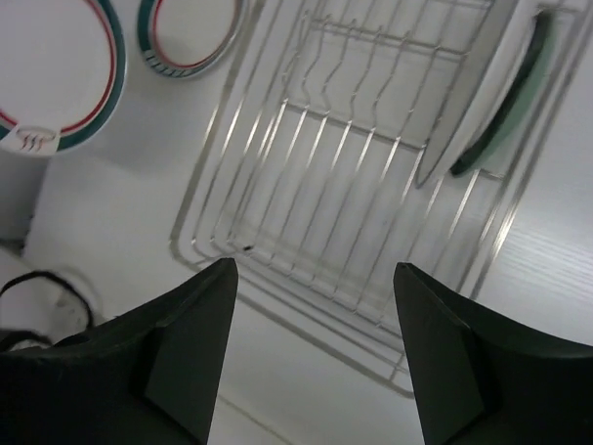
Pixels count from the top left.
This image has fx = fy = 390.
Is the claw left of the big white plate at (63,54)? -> nope
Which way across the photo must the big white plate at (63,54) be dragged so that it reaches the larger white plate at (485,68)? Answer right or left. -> right
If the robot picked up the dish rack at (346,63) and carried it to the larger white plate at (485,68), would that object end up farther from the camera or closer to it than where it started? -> closer
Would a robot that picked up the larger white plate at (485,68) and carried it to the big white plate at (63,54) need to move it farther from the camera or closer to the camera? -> farther
